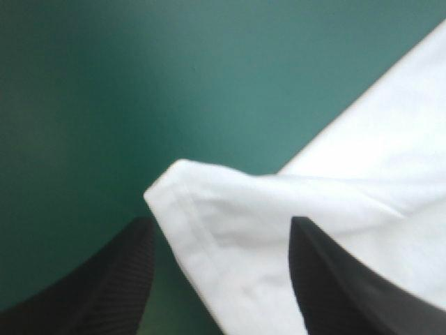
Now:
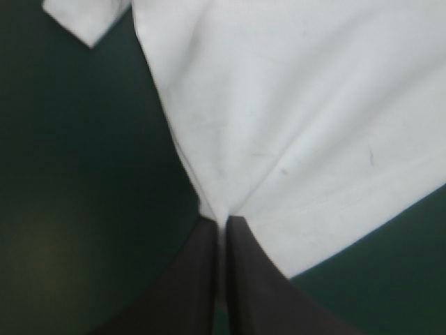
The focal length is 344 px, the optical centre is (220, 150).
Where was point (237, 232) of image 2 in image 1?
on the gripper
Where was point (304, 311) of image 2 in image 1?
on the gripper
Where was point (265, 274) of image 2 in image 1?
on the gripper
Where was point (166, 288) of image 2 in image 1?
on the gripper
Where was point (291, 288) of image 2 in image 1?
on the gripper
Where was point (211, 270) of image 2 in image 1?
on the gripper
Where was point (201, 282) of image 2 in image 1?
on the gripper
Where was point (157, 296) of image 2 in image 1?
on the gripper
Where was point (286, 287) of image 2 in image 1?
on the gripper
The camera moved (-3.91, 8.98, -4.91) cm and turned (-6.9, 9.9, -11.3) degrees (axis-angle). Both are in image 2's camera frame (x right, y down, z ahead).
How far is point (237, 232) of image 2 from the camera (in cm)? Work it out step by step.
In image 1: it moves with the camera, so can't triangulate
Depth by eye ≈ 10.1 cm
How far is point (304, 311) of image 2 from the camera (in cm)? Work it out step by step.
In image 1: it moves with the camera, so can't triangulate
Depth by eye ≈ 6.6 cm
